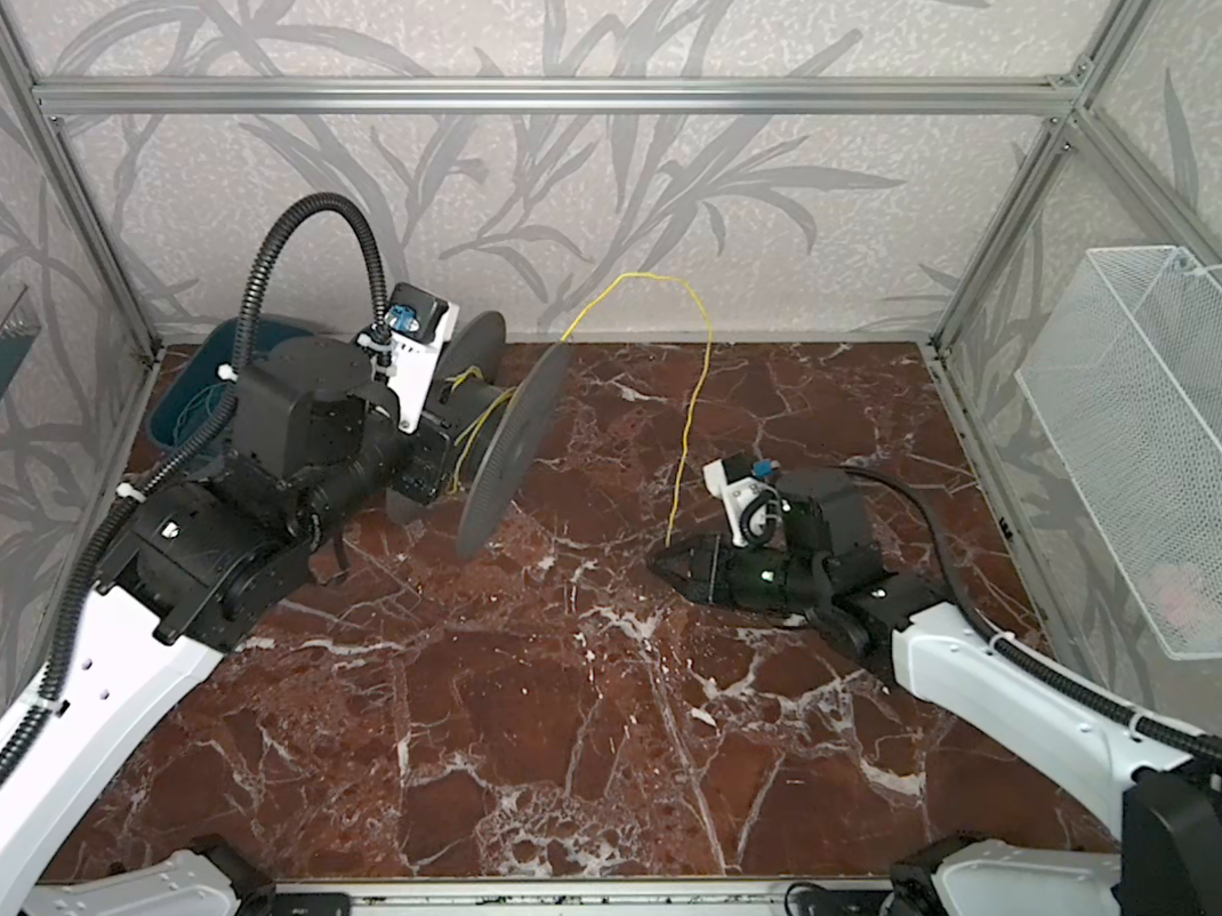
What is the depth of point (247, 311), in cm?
43.8
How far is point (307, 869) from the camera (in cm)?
79.5
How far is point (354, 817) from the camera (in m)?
0.82
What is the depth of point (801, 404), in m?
1.17
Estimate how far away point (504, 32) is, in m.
0.94
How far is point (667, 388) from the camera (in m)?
1.18
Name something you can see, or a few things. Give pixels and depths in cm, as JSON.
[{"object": "aluminium frame rail", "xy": [57, 101], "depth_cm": 95.9}]
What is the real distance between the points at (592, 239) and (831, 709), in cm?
65.1
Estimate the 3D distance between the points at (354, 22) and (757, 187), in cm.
53.9
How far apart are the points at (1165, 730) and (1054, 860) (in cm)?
15.2
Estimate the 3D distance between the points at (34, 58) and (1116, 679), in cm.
140.1
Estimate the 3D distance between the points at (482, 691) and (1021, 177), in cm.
91.4
